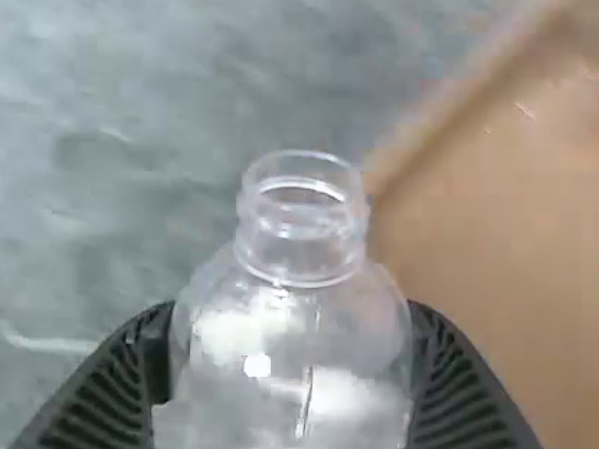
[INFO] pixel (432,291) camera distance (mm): 277
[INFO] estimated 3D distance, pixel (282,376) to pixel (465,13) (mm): 203
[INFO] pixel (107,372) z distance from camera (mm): 110
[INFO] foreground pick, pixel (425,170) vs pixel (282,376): pixel (282,376)
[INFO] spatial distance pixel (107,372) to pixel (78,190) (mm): 154
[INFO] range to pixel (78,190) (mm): 250
